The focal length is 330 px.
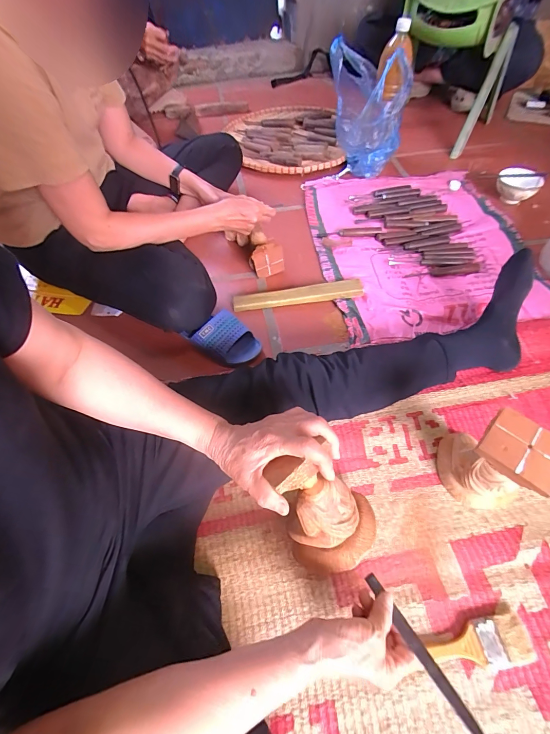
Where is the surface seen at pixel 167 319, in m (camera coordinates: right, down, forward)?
(-0.190, -0.084, 0.589)

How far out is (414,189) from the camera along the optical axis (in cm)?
92.3

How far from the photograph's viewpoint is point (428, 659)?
1.106 ft

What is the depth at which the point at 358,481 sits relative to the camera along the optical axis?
51.7cm

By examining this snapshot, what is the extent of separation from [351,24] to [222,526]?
161.2 cm

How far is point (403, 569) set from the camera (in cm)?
44.8

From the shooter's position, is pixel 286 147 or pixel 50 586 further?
pixel 286 147

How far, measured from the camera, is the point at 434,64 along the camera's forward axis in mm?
1110

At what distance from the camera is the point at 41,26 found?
0.520m

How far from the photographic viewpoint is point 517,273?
1.870ft

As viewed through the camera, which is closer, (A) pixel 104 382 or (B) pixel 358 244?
(A) pixel 104 382

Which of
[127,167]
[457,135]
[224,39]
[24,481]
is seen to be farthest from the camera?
[224,39]

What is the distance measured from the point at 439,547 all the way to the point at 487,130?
1372 millimetres

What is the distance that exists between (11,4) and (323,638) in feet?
3.124

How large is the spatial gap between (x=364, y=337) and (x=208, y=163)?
669 mm

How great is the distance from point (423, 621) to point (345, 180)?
41.01 inches

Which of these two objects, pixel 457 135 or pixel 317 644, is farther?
pixel 457 135

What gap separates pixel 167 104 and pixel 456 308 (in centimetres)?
130.5

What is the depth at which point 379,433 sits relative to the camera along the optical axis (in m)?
0.548

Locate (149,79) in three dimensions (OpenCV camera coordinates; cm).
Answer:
(-38.9, -89.5, 103.4)

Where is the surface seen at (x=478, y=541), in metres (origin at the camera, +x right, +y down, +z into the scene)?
(0.283, 0.242, 0.461)

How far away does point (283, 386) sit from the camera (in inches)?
18.81

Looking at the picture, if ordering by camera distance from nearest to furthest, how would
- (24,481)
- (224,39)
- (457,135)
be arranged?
(24,481)
(457,135)
(224,39)
